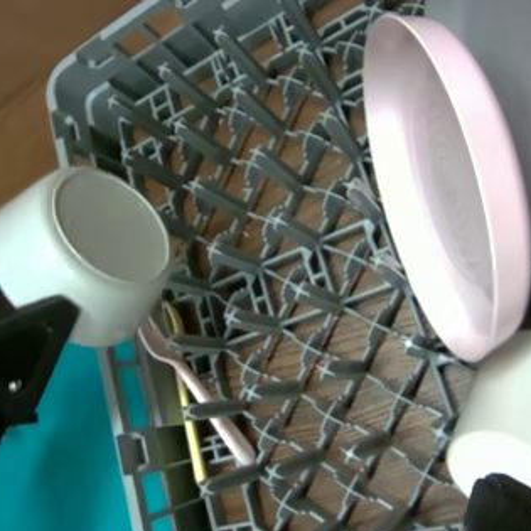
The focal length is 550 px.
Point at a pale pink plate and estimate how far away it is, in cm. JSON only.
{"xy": [445, 160], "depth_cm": 33.1}
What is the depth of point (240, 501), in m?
0.445
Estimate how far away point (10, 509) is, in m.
0.583
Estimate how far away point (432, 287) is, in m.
0.354
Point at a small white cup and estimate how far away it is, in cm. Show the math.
Location: (78, 243)
Edge pixels: (6, 203), (156, 298)
Size in the image = √((156 − 6)² + (298 − 203)²) = 178 px
Real size ≈ 10.7 cm
Distance from the camera = focal length × real size ÷ size in the image = 550 × 10.7 ÷ 178 = 33.1 cm
